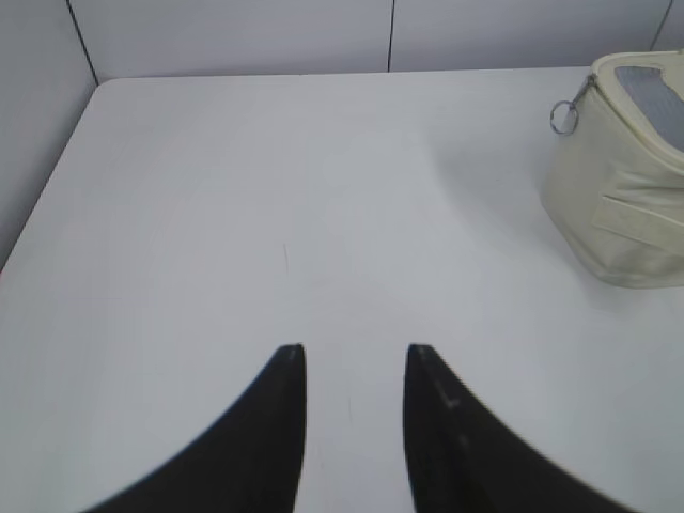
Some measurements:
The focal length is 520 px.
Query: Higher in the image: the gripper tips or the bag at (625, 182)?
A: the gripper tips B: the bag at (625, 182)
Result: B: the bag at (625, 182)
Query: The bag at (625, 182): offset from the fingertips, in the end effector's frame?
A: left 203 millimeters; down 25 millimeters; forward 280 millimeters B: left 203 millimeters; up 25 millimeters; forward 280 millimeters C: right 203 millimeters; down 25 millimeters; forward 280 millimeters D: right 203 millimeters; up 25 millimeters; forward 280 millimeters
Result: C: right 203 millimeters; down 25 millimeters; forward 280 millimeters
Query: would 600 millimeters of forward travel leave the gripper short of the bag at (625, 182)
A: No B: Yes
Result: A: No
